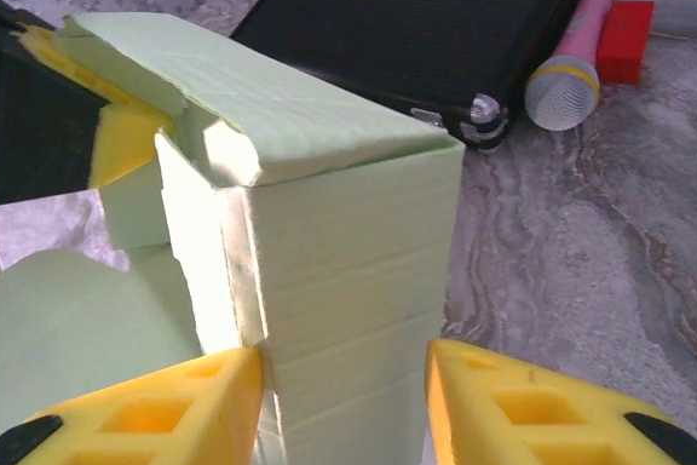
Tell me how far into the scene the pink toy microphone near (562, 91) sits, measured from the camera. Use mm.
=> I'd estimate 335mm.
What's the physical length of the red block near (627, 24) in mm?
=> About 67mm, I think.
